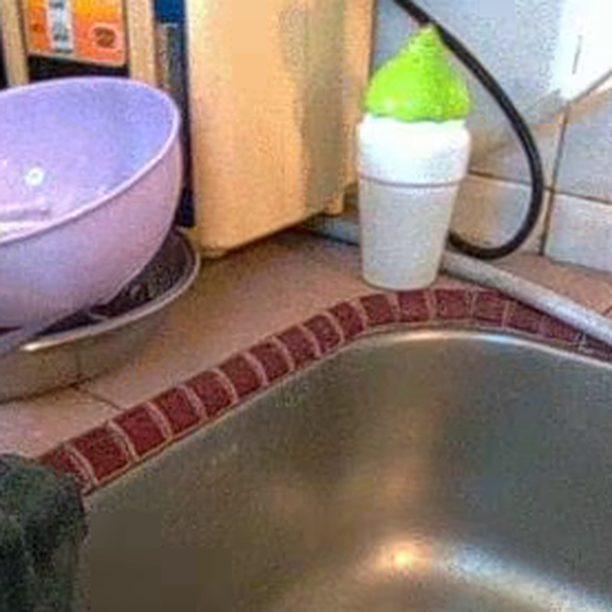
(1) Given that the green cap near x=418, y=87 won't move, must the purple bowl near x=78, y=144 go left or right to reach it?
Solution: right
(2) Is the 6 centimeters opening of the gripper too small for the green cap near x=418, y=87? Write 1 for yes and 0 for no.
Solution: 0
